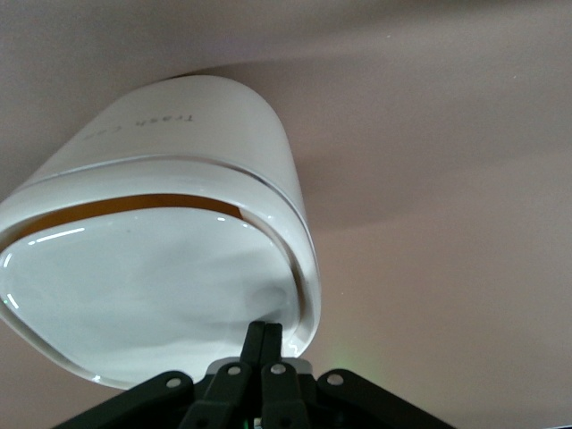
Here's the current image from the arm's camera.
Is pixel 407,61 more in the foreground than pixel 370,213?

Yes.

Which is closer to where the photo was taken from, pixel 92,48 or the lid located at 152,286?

That's the lid located at 152,286.

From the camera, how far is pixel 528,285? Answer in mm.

Close to 375 mm.

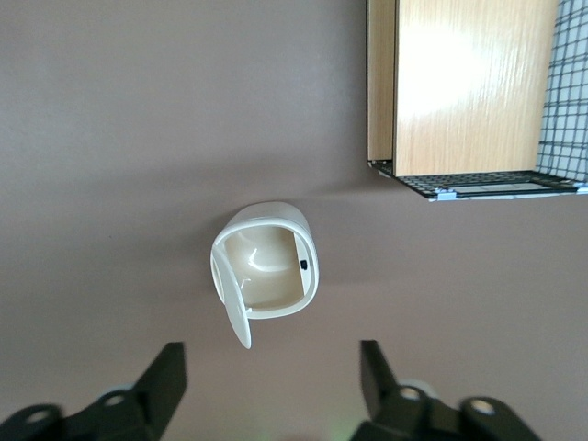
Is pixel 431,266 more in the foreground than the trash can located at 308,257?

No.

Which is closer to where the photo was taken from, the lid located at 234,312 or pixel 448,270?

That's the lid located at 234,312.

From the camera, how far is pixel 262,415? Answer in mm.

Close to 679 mm.

